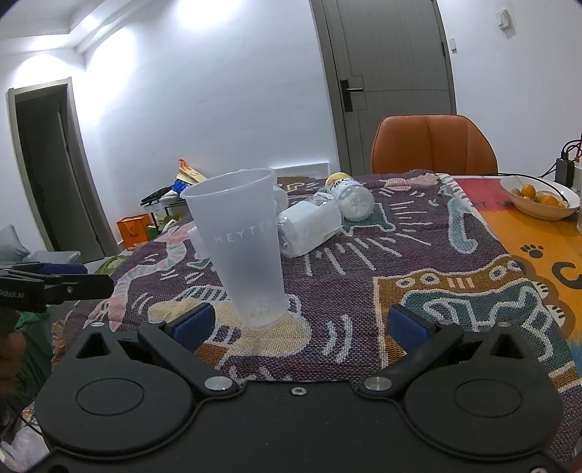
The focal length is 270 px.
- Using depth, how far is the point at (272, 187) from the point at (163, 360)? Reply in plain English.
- Measured point to point, the point at (272, 187) and the point at (163, 360) are 18.6 cm apart.
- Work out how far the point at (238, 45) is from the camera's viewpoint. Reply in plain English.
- The point at (238, 45) is at a depth of 158.8 cm.
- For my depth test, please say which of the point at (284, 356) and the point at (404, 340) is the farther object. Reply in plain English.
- Between the point at (284, 356) and the point at (404, 340), the object deeper in the scene is the point at (284, 356).
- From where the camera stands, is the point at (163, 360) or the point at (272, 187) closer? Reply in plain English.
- Of the point at (272, 187) and the point at (163, 360), the one nearer the lens is the point at (163, 360).
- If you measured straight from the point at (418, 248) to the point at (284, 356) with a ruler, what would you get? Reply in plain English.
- Going straight from the point at (418, 248) to the point at (284, 356) covers 23.5 cm.
